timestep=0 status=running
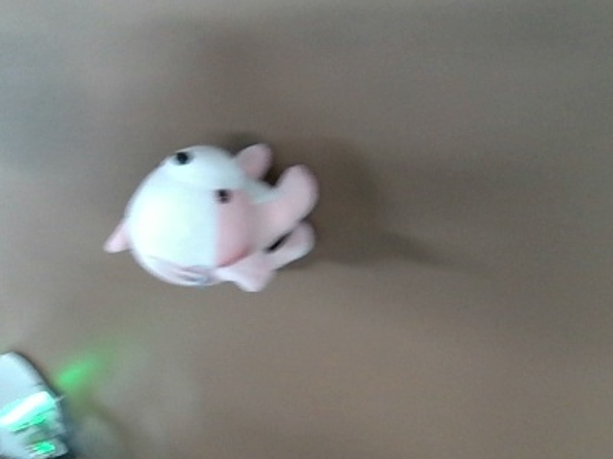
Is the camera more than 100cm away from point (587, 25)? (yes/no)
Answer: no
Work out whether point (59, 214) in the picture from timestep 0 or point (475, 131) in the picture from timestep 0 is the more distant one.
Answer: point (59, 214) in the picture from timestep 0
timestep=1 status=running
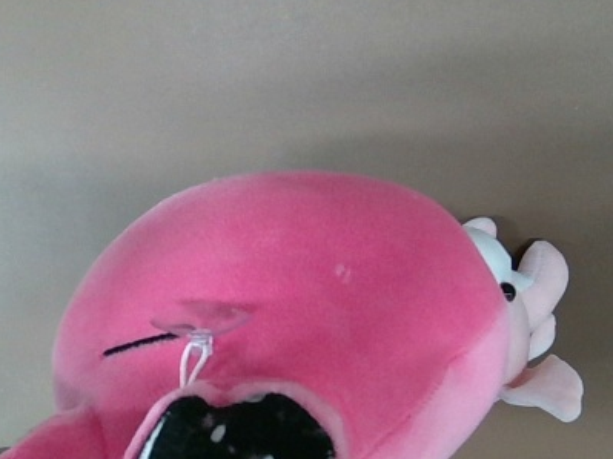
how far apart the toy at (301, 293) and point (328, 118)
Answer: 36.2cm
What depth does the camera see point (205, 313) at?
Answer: 16.7cm
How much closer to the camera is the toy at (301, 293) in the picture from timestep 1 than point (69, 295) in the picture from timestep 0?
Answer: 70.3cm
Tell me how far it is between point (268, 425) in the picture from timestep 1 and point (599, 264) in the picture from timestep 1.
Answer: 37.6cm
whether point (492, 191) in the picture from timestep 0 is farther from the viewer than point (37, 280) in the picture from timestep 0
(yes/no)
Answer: no
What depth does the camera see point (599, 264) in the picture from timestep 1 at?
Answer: 43.4cm
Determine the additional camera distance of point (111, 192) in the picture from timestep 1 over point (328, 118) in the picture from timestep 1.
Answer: 18.2cm
